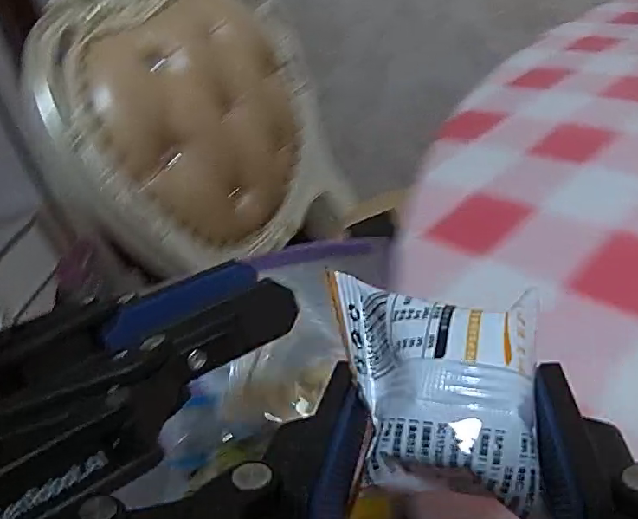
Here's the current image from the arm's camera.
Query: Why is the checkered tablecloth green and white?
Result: The checkered tablecloth is actually red and white, not green and white.
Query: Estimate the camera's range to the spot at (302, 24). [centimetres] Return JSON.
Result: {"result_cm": 122.6}
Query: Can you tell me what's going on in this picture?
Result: A black and blue gripper holds a small printed packet near a table with a checkered cloth, with an ornate tufted chair in the background.
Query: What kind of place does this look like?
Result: An indoor room with a table and chair
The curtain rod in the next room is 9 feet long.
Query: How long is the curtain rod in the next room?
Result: 9 feet
